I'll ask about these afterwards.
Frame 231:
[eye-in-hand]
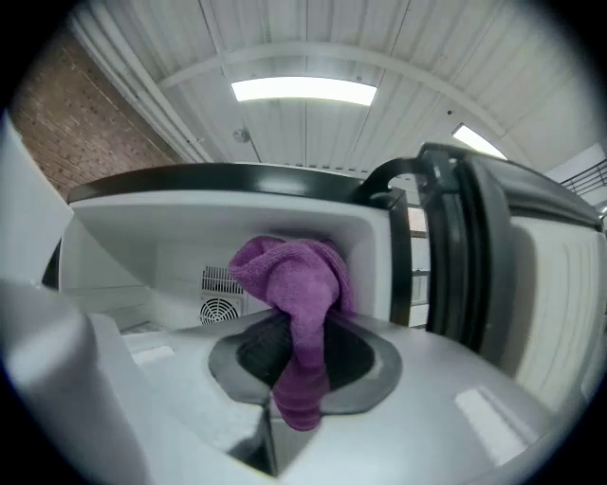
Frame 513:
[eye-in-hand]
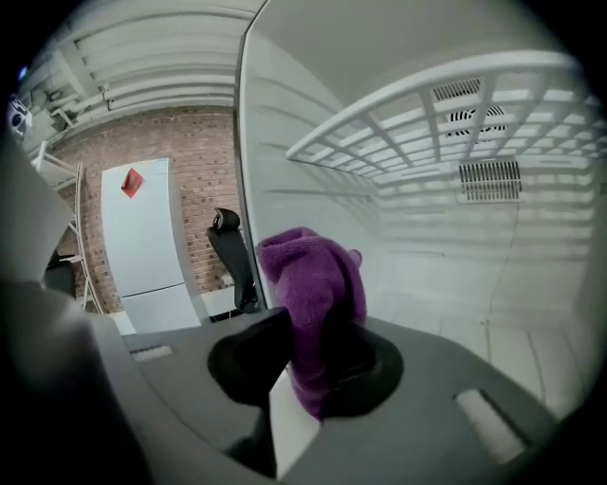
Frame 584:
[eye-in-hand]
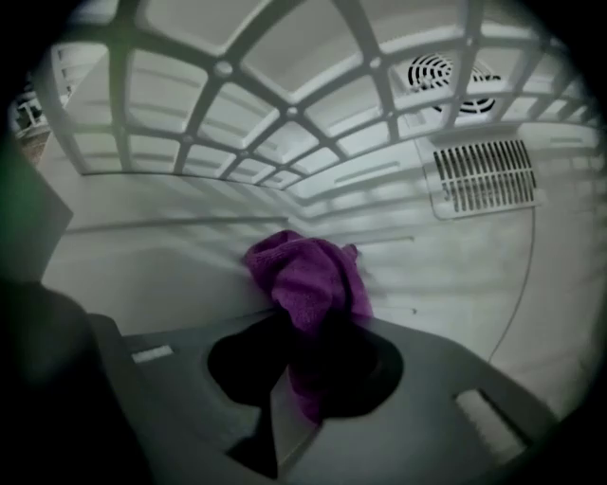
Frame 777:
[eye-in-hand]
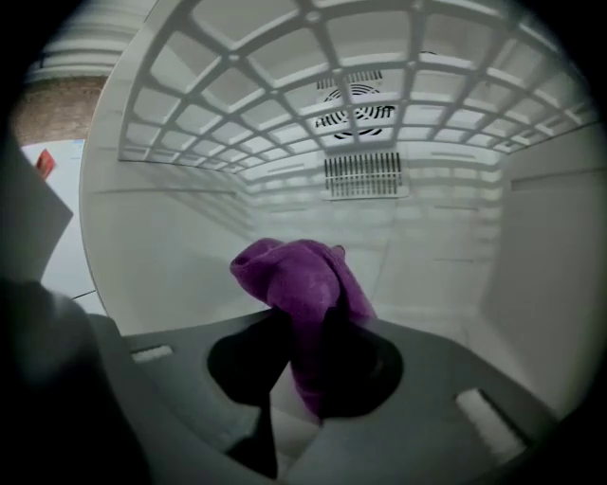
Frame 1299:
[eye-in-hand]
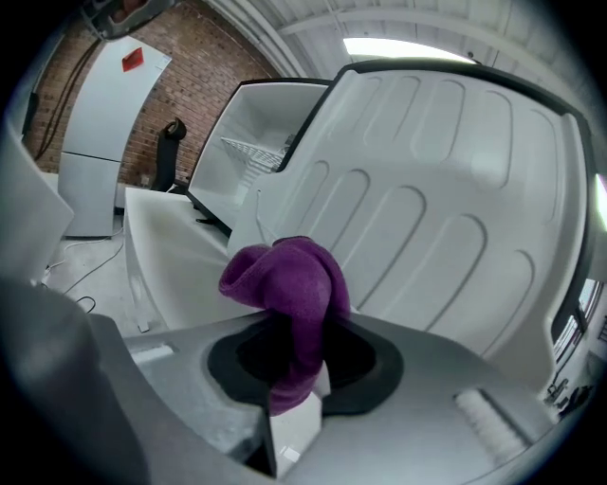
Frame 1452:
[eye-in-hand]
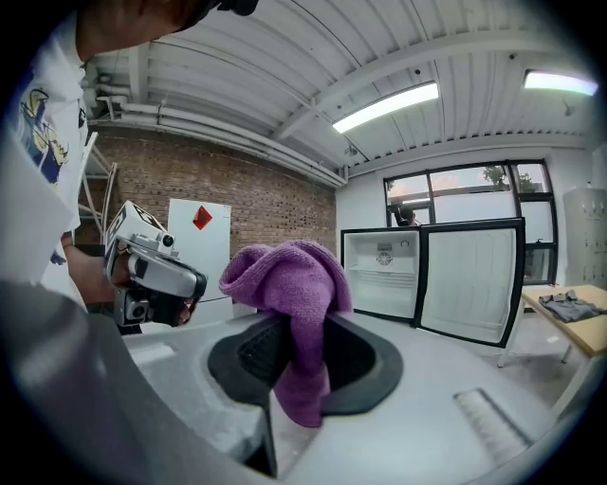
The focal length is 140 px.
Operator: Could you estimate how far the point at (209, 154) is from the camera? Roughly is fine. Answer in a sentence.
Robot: Measured from the camera, the point at (209, 154) is 149 centimeters away.
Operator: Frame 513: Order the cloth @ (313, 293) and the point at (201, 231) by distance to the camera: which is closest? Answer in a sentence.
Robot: Looking at the cloth @ (313, 293) and the point at (201, 231), the camera sits closer to the cloth @ (313, 293).
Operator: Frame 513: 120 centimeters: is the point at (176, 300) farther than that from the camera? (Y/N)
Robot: N
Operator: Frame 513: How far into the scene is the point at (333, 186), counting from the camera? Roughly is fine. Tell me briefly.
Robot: The point at (333, 186) sits 15 centimeters from the camera.
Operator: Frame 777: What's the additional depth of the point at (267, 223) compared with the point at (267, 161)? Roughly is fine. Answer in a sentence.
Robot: Taking the point at (267, 161) as the reference, the point at (267, 223) is farther away by 5 centimeters.
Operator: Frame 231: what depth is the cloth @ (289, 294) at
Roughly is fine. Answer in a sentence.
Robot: By my estimate, the cloth @ (289, 294) is 9 centimeters from the camera.
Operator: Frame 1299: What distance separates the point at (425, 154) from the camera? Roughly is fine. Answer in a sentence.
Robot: By my estimate, the point at (425, 154) is 10 centimeters from the camera.
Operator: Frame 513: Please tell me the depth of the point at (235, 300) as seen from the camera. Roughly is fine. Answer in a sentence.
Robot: Relative to the camera, the point at (235, 300) sits at a depth of 93 centimeters.
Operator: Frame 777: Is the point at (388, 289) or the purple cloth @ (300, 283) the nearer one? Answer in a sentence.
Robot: From the camera's viewpoint, the closer of the point at (388, 289) and the purple cloth @ (300, 283) is the purple cloth @ (300, 283).
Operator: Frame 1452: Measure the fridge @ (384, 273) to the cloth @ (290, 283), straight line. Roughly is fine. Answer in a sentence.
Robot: Taking depth into account, the fridge @ (384, 273) and the cloth @ (290, 283) are 86 centimeters apart.
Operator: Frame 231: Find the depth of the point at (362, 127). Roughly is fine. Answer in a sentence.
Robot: The distance between the camera and the point at (362, 127) comes out to 141 centimeters.
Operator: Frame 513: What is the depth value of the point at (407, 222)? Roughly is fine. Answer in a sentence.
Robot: From where the picture was taken, the point at (407, 222) is about 19 centimeters away.
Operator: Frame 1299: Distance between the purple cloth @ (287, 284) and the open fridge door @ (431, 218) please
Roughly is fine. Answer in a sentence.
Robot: The segment joining the purple cloth @ (287, 284) and the open fridge door @ (431, 218) has a length of 13 centimeters.
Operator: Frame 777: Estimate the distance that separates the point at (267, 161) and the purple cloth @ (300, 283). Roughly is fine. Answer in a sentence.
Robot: The estimated distance from the purple cloth @ (300, 283) to the point at (267, 161) is 15 centimeters.
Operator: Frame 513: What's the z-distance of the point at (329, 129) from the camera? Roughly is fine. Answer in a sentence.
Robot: The distance from the camera to the point at (329, 129) is 8 centimeters.
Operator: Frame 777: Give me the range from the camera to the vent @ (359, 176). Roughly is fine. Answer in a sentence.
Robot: The distance between the lens and the vent @ (359, 176) is 15 centimeters.
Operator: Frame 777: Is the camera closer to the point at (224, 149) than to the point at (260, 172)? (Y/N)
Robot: Y
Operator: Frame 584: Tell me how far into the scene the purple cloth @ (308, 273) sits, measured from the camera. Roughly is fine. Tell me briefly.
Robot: The purple cloth @ (308, 273) sits 9 centimeters from the camera.
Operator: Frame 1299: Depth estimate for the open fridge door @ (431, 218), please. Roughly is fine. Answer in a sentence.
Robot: Relative to the camera, the open fridge door @ (431, 218) sits at a depth of 10 centimeters.
